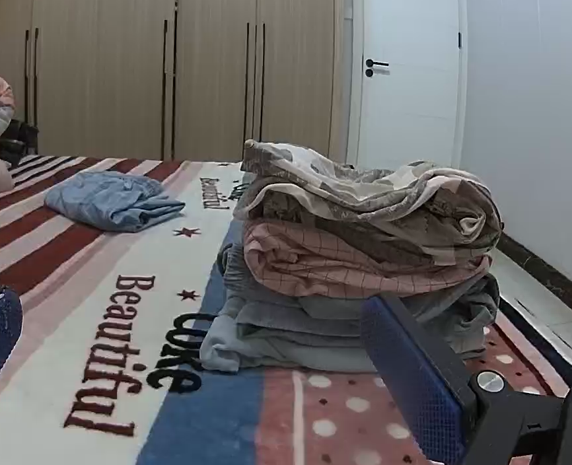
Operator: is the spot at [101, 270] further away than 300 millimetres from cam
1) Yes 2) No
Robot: 1
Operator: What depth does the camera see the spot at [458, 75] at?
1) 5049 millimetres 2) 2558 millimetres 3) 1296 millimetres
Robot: 2
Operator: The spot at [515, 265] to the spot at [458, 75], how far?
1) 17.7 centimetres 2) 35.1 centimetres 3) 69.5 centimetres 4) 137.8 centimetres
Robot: 4
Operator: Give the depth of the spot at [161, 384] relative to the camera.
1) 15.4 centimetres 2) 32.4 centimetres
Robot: 2
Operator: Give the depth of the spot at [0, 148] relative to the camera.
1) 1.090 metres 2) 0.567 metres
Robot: 1
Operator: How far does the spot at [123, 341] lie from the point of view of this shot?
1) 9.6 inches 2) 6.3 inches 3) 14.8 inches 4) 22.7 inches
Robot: 3
